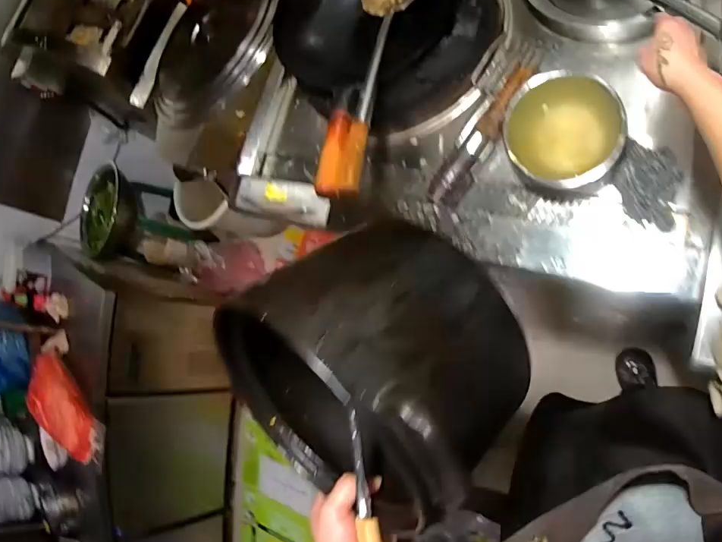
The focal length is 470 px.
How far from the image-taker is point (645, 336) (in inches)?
56.82

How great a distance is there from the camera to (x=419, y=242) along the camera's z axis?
329mm

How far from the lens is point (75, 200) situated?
6.298 feet

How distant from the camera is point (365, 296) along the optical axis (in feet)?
0.909

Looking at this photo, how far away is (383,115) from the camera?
77.6 cm

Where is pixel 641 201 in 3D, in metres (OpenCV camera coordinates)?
(0.389, -0.095, 0.565)

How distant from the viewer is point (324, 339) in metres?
0.255

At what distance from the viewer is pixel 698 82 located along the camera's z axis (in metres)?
0.322

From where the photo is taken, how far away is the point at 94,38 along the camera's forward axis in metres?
1.305

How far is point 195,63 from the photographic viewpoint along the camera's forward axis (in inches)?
51.41

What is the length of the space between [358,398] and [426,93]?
607 millimetres

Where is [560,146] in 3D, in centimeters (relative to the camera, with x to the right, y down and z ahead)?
(28.3, -18.0, 61.2)

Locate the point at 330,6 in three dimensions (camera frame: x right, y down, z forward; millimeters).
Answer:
(-90, -516, 834)
